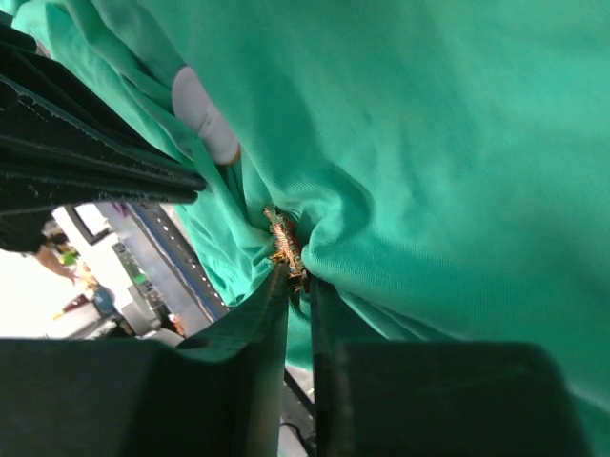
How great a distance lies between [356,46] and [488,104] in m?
0.033

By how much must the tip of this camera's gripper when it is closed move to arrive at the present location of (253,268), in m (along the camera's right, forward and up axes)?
(-0.023, 0.026, -0.001)

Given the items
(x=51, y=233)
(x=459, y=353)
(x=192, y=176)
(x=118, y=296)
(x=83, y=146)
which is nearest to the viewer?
(x=459, y=353)

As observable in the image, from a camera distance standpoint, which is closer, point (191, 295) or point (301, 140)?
point (301, 140)

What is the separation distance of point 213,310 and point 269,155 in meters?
0.307

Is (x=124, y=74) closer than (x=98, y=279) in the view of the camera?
Yes

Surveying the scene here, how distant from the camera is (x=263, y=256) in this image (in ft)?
0.551

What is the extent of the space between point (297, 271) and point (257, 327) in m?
0.060

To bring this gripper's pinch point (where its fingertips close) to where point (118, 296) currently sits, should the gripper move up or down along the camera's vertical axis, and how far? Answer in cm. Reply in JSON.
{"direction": "down", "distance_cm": 40.6}

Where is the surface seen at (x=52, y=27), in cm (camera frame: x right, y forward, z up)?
(-15.4, 22.0, 11.8)

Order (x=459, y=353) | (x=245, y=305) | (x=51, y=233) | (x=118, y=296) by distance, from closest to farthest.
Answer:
(x=459, y=353)
(x=245, y=305)
(x=118, y=296)
(x=51, y=233)

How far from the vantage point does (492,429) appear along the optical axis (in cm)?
2.9

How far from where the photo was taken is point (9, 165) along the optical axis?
11.1 cm

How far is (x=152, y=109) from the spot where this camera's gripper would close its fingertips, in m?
0.098

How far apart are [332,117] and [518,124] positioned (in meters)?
0.051

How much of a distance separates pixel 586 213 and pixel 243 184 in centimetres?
12.0

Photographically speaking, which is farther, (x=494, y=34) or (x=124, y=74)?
(x=124, y=74)

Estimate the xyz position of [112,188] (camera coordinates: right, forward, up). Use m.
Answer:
(-0.073, 0.137, 0.014)

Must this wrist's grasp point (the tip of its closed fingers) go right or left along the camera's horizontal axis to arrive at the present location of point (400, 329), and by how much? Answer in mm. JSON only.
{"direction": "right", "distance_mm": 35}

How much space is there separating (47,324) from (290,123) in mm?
2746

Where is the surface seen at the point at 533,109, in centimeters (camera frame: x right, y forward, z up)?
(3.8, 6.5, 2.0)

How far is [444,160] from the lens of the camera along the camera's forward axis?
8.5cm

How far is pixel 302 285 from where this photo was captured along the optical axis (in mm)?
146

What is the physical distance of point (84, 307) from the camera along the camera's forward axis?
2329 millimetres

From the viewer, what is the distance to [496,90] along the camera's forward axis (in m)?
0.068

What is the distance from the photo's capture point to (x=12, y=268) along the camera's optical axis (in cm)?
236.5

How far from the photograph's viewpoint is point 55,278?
2382 mm
